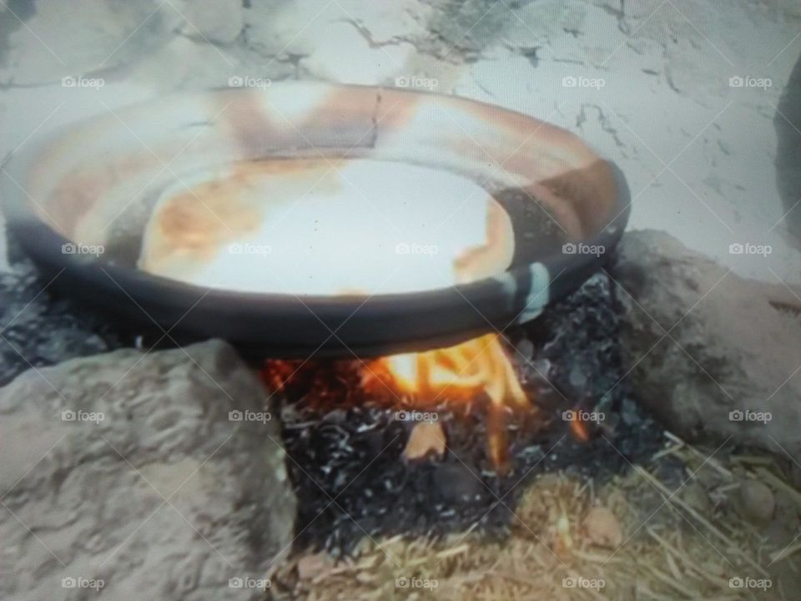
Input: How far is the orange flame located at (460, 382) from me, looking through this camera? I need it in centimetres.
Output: 74.4
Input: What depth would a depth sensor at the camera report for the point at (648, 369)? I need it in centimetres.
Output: 76.7
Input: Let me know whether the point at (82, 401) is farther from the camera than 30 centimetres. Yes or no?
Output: yes
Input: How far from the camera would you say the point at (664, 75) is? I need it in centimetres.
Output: 75.9
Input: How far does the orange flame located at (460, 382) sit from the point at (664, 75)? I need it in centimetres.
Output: 24.1
